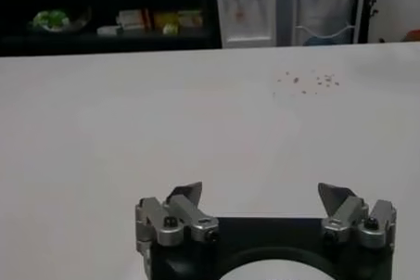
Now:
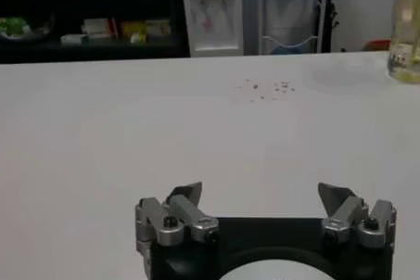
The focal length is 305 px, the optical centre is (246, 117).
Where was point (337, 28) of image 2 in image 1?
[376, 17]
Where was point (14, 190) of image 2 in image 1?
[52, 185]
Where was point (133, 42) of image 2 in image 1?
[165, 33]
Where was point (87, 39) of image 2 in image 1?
[122, 30]
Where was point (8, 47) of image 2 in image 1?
[48, 39]
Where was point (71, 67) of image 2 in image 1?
[107, 58]
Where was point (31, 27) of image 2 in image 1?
[69, 19]
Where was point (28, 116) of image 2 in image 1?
[65, 108]
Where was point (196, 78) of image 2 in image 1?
[231, 70]
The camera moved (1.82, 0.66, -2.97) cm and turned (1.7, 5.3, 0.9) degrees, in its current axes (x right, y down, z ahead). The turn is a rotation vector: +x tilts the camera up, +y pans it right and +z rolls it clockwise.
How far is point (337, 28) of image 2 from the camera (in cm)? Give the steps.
In image 1: (376, 17)
Lens distortion: small
Corrected for the turn = (376, 17) rotated by (-1.7, -5.3, -0.9) degrees = (341, 28)
Disparity in x = 341 - 337 = 4 px, too small to triangulate
Depth by eye ≈ 199.6 cm
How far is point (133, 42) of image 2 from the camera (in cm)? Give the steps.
In image 1: (165, 33)
Lens distortion: small
Corrected for the turn = (165, 33) rotated by (-1.7, -5.3, -0.9) degrees = (133, 42)
Disparity in x = 133 - 133 = 0 px, too small to triangulate
Depth by eye ≈ 175.8 cm
